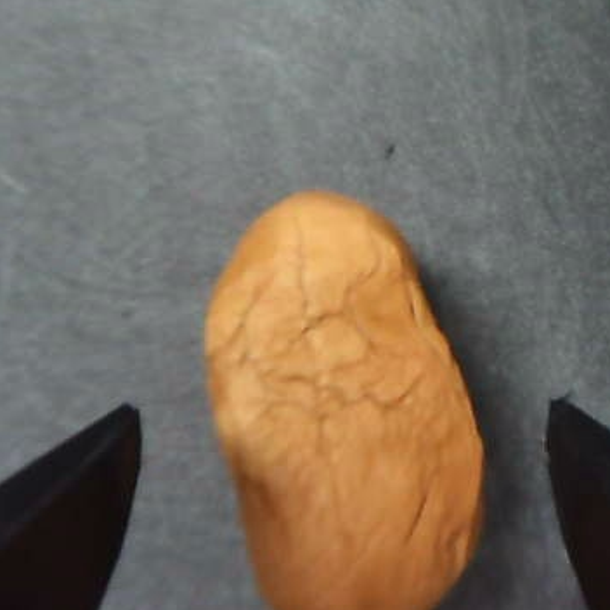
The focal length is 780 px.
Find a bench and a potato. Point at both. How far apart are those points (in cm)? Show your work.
Bench: at (35, 139), depth: about 21.3 cm
Potato: at (343, 508), depth: about 13.9 cm
Offset in the image plane: about 11.3 cm
Depth offset = 21.3 - 13.9 = 7.4 cm
Straight-line distance = sqrt(offset in the image plane^2 + depth offset^2) = sqrt(11.3^2 + 7.4^2) = 13.5 cm
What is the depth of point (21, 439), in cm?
18.6
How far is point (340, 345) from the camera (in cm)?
15.2
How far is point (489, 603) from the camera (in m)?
0.177
